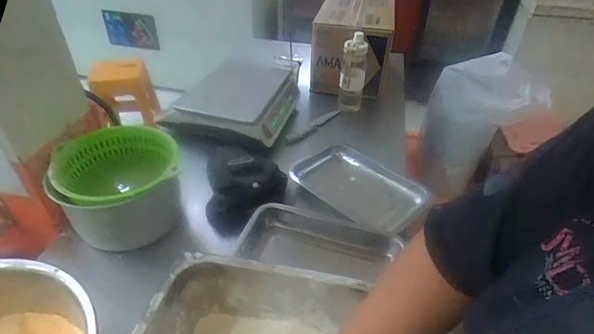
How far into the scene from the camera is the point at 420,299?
15.91 inches

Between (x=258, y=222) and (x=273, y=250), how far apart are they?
0.066m

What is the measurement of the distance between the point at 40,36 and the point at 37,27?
0.016 m

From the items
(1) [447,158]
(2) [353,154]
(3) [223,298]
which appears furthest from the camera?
(1) [447,158]

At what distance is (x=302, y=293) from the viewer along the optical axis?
54.0cm

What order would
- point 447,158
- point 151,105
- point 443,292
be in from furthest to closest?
point 151,105, point 447,158, point 443,292

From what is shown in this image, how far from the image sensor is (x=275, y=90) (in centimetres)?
133.4

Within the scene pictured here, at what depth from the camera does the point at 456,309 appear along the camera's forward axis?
0.395 metres

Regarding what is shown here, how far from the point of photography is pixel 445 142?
4.851ft

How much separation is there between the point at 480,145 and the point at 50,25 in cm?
145.5

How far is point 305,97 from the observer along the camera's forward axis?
4.337ft

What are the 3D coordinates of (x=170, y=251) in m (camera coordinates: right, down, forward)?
(-0.271, 0.180, 0.790)

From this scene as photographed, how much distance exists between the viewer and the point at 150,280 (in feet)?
2.501

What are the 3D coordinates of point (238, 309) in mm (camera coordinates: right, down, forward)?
(-93, 228, 594)

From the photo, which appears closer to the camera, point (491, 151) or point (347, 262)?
point (347, 262)

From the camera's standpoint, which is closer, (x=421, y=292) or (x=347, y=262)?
(x=421, y=292)

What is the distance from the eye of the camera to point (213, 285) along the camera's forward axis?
571mm

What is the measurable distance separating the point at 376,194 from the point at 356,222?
0.458 ft

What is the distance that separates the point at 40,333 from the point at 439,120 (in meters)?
1.350

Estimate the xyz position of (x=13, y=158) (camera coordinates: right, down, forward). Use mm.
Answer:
(-500, -14, 651)

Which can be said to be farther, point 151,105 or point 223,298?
point 151,105

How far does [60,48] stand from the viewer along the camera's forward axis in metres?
0.730

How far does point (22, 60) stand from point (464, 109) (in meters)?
1.356
